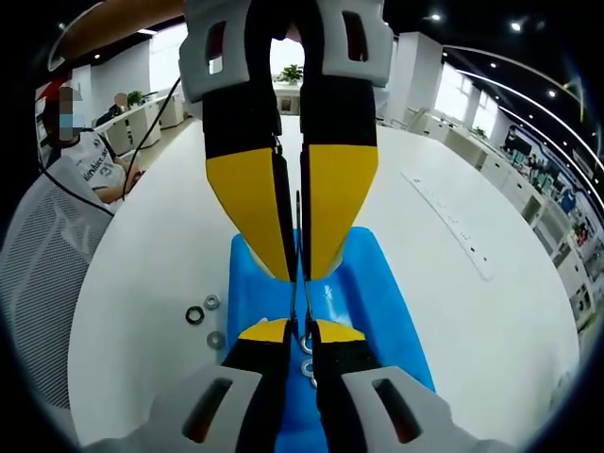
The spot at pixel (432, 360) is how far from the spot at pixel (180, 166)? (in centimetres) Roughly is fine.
The distance is about 51 cm.

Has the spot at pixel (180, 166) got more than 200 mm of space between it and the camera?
Yes.

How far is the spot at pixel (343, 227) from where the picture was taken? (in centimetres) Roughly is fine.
I'd say 6 cm.

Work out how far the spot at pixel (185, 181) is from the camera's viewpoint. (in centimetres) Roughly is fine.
30 cm.

